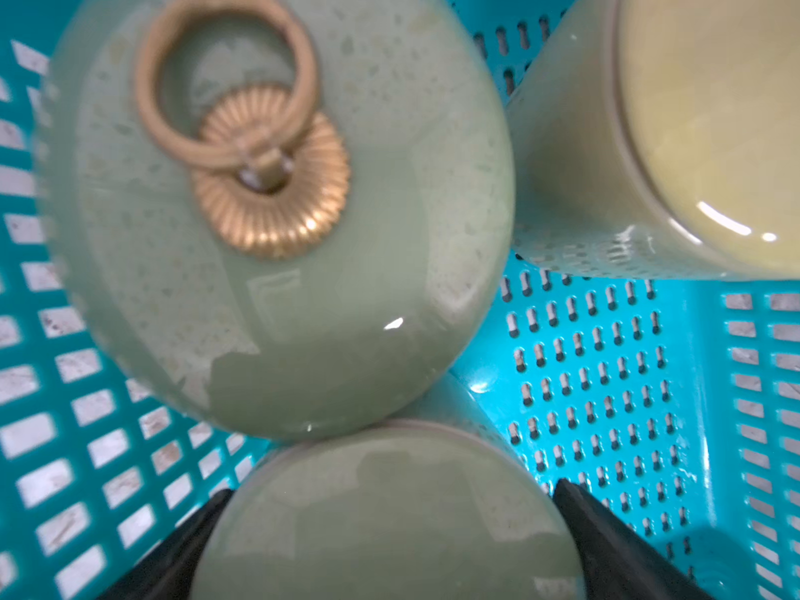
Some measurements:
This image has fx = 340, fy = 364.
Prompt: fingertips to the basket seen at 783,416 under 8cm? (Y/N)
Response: N

